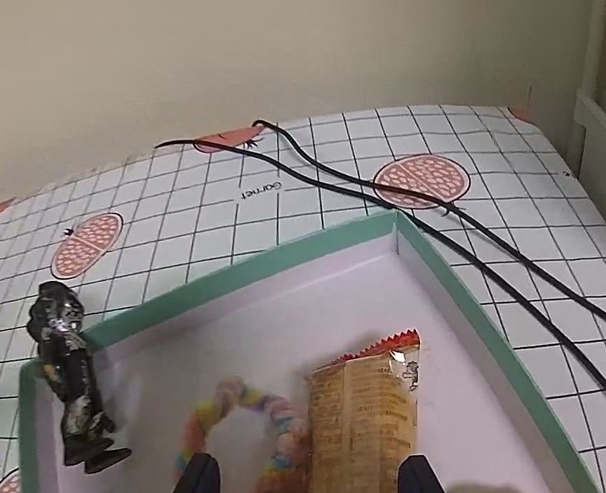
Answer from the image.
what depth is the tray at pixel (445, 277) at
[centimetres] Round it.
=> ~20 cm.
depth of the spot at (92, 38)
[centimetres] Round it.
=> ~35 cm.
Which sits closer to the camera, the snack packet at pixel (360, 445) or the spot at (403, 51), in this frame?
=> The snack packet at pixel (360, 445).
Please tell me the depth of the spot at (490, 54) as seen from the camera. [centimetres] Round it.
=> ~37 cm.
what is the distance from camera to the spot at (170, 28) minus the distance to the spot at (568, 362)
[centimetres] Round it.
=> ~17 cm.
